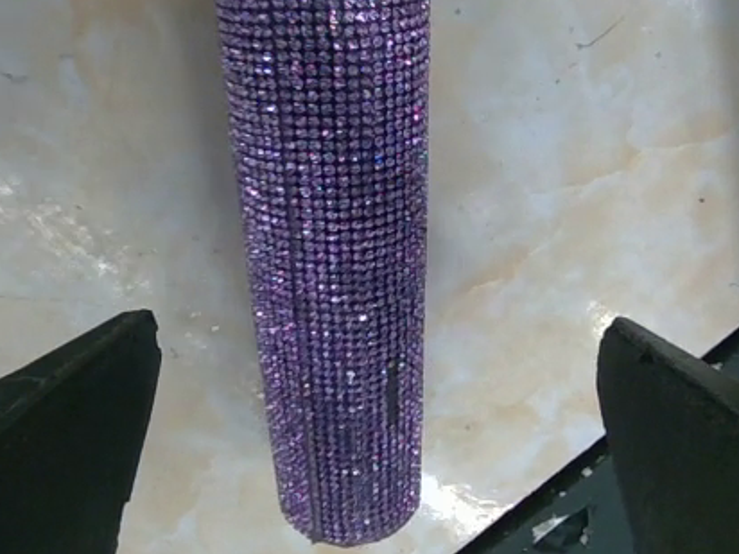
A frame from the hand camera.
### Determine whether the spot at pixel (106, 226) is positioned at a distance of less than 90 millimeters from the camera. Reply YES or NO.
NO.

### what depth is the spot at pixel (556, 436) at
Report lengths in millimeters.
224 millimeters.

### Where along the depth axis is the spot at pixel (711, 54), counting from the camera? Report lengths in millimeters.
178 millimeters.

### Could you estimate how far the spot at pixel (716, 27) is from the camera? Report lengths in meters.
0.175 meters.

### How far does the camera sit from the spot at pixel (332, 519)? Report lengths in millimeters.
182 millimeters.

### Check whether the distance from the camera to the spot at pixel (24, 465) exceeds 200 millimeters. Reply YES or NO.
NO.

